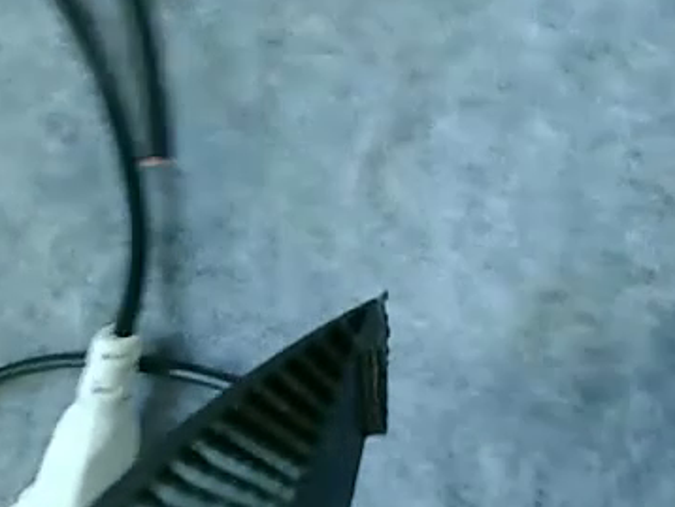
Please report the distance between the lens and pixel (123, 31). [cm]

It's about 15.3 centimetres away.

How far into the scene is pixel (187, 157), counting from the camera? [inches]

Somewhere near 6.3 inches.

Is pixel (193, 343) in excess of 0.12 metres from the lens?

Yes.

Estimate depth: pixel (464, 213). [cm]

Looks like 13.4 centimetres.

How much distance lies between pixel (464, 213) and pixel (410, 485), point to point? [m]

Best guess: 0.060 metres.

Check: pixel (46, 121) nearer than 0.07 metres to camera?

No.

